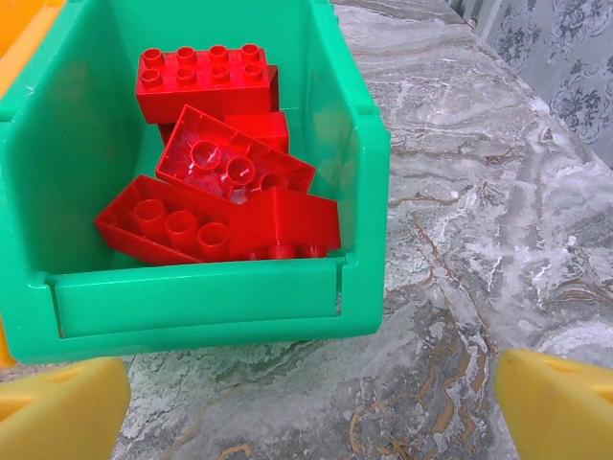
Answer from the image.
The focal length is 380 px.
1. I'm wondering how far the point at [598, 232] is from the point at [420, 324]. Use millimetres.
About 120 millimetres
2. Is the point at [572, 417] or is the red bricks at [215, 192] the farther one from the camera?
The red bricks at [215, 192]
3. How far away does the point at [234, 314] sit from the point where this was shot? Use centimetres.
About 12.2 centimetres
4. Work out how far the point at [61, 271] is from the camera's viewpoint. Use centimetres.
About 12.6 centimetres
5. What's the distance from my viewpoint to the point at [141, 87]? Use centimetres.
About 17.5 centimetres
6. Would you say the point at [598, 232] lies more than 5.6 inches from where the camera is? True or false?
True
